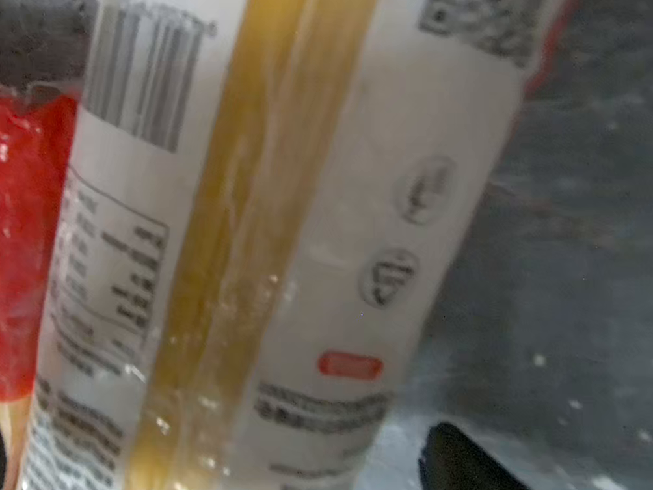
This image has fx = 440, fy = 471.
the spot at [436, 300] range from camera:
111 mm
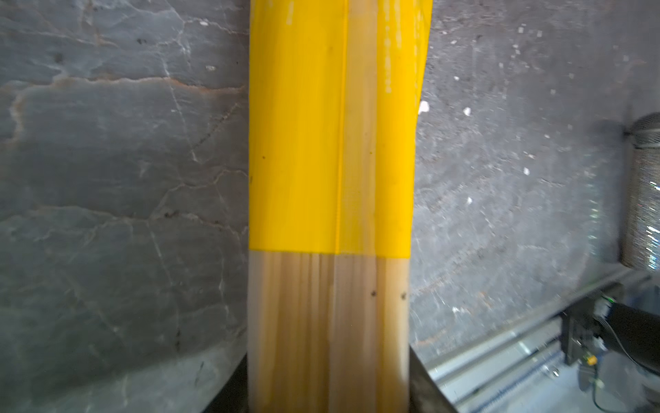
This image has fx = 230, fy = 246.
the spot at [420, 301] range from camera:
184 mm
